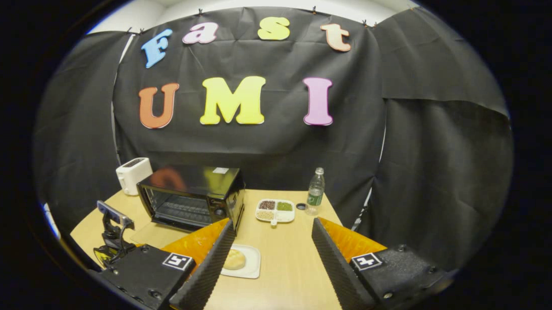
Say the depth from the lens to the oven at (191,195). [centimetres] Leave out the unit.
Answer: 41.1
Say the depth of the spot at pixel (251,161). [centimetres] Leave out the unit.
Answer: 87.6
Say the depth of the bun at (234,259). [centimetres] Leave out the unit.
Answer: 36.2
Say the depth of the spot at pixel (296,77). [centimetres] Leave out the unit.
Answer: 78.6
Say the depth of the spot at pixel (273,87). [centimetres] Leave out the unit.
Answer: 80.0
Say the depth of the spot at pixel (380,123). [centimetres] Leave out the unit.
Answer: 82.5
